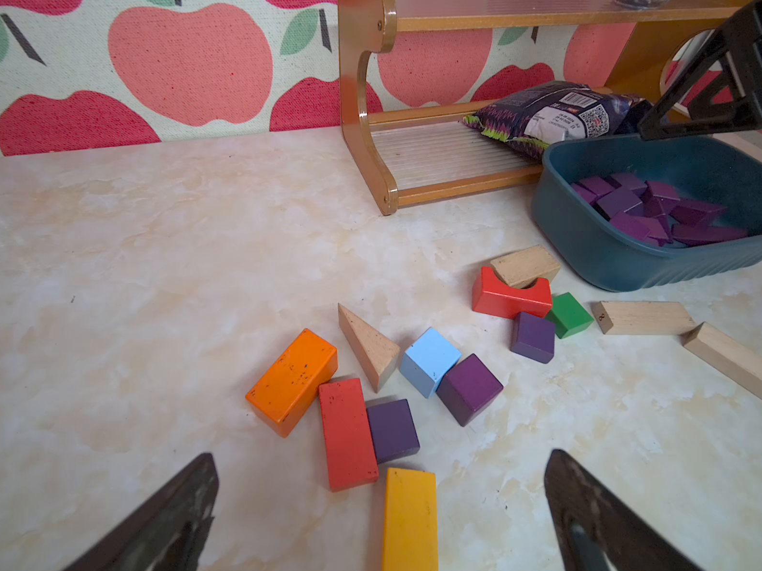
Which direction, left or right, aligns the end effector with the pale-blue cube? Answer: right
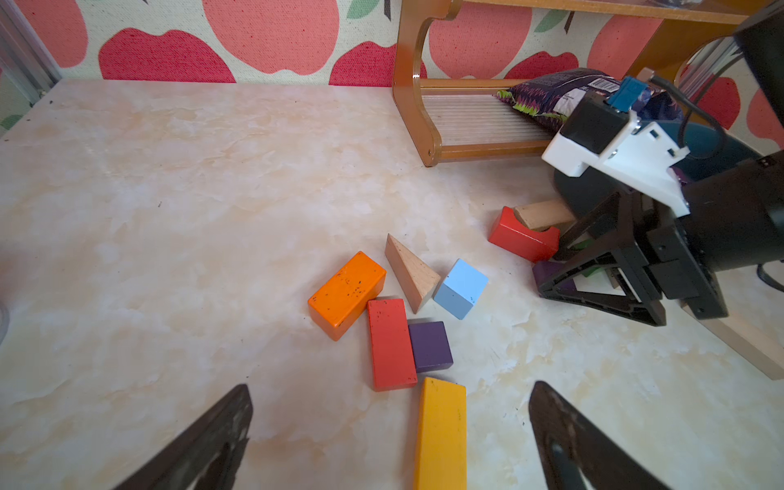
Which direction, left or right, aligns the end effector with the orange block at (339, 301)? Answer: left
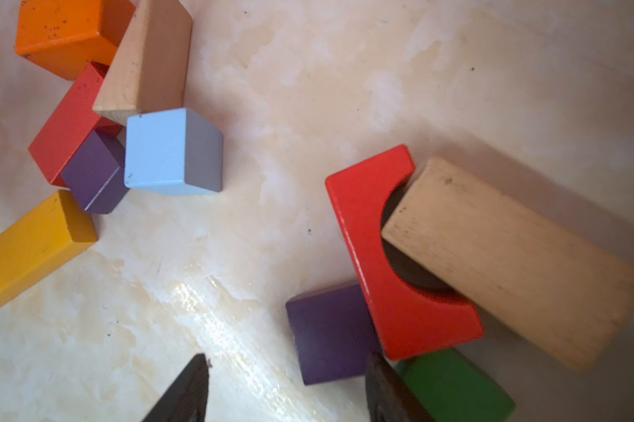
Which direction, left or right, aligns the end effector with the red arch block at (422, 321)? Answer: right
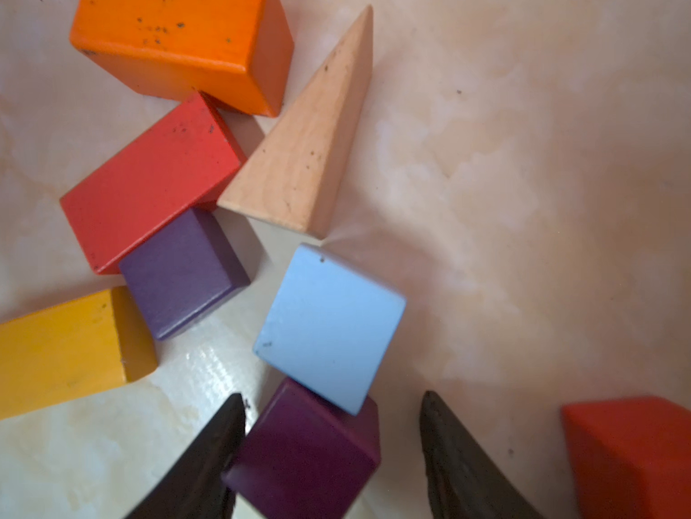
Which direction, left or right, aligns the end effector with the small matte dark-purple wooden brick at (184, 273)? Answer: left
